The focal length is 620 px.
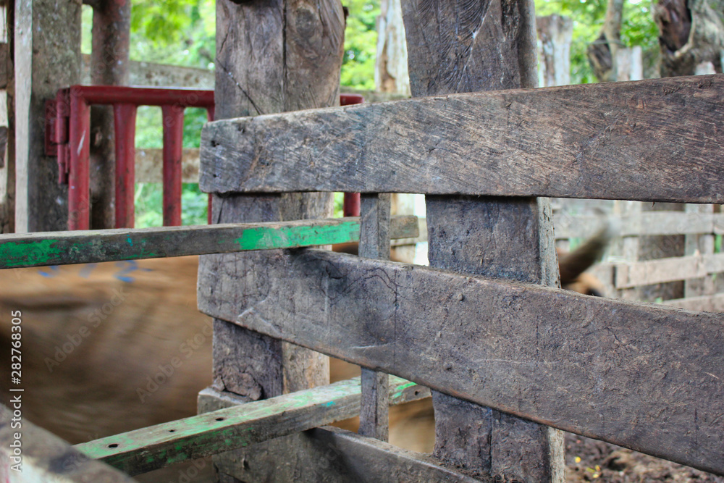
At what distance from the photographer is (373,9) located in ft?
49.8

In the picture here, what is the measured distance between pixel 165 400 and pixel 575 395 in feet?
5.88

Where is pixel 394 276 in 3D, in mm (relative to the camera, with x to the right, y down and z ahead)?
(84, 89, 1583)

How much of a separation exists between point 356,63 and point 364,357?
14.3 metres

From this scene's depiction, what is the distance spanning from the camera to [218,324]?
2273mm

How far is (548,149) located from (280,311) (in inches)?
40.2

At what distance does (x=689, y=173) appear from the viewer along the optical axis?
1096 millimetres

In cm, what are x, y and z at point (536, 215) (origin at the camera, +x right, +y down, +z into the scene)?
(39, -6, 140)

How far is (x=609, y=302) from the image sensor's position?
1214 millimetres

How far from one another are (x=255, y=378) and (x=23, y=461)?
151cm

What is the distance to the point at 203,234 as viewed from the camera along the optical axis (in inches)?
62.1

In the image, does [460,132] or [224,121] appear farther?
[224,121]

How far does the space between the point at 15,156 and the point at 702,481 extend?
12.8 ft

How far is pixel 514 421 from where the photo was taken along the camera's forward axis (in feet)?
4.81

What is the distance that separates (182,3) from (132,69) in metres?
3.29

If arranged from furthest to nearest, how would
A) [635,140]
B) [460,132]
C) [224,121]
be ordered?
[224,121] → [460,132] → [635,140]

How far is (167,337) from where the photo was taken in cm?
255

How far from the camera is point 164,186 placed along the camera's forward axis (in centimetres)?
301

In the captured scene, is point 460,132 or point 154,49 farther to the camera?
point 154,49

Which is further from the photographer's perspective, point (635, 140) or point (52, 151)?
point (52, 151)

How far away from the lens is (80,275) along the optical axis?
252 cm

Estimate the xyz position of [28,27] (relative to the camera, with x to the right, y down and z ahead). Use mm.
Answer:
(-1687, -1081, 3143)

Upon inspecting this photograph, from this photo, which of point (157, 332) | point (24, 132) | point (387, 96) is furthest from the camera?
point (387, 96)
